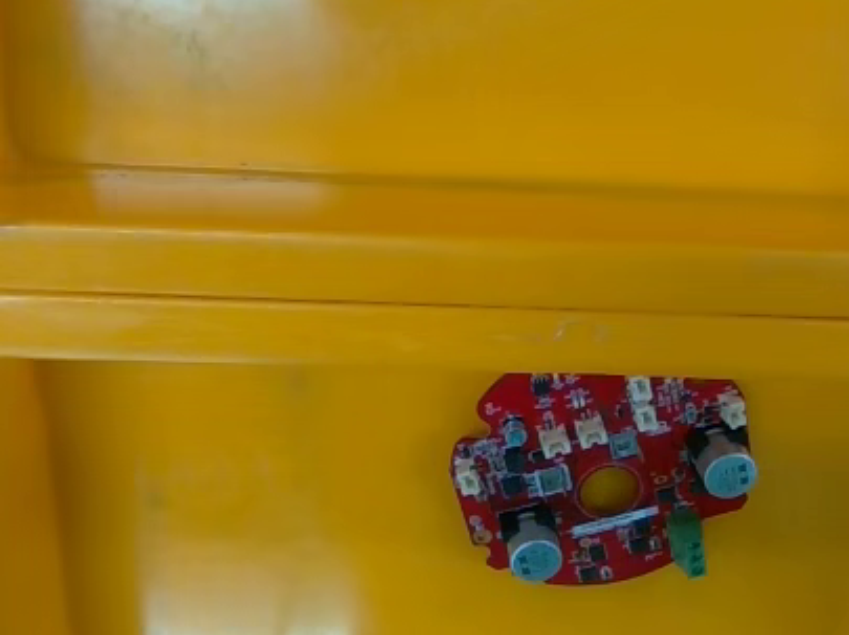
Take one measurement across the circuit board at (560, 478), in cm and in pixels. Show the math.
Physical size ~ 9.0 cm
Opposite edges: (453, 478), (755, 478)
Apparent size = 755 - 453 = 302 px
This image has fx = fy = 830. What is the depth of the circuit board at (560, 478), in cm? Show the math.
Depth = focal length * physical size / apparent size = 830 * 9.0 / 302 = 24.7 cm
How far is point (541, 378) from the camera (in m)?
0.241
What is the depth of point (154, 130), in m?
0.228
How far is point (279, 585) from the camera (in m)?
0.272
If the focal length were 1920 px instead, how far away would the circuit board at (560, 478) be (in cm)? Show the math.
Depth = focal length * physical size / apparent size = 1920 * 9.0 / 302 = 57.2 cm
